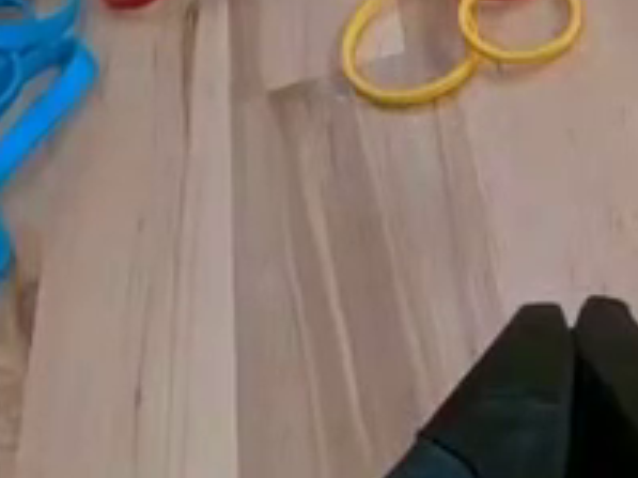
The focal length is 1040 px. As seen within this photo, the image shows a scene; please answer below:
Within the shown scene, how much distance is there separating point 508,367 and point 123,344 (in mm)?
143

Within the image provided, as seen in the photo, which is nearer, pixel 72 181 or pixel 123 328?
pixel 123 328

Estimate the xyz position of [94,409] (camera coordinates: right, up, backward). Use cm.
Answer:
(-4.2, -3.2, -21.2)

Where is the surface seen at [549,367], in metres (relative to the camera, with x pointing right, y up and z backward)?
(0.020, -0.011, -0.087)

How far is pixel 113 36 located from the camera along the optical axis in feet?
0.937

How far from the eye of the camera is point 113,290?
9.04 inches

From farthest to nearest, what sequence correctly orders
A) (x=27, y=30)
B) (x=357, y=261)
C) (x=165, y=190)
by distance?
(x=27, y=30)
(x=165, y=190)
(x=357, y=261)

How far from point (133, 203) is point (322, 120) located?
0.046 metres

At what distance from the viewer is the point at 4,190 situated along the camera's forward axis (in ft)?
0.857

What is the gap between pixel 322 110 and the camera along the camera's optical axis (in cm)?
24.2

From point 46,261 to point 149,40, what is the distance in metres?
0.070

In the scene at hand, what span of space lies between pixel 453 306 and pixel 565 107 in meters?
0.053

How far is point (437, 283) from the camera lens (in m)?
0.202

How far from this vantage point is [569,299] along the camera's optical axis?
0.623 feet

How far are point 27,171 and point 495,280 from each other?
0.124 m

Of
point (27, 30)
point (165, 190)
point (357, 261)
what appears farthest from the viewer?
point (27, 30)

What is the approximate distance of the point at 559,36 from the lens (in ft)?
0.759

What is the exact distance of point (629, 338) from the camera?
93mm

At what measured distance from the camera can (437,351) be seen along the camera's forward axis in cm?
19.3

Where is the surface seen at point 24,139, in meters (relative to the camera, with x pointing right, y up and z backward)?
(-0.069, 0.024, -0.259)

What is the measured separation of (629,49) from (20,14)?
6.79 inches

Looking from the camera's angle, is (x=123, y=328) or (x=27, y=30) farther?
(x=27, y=30)
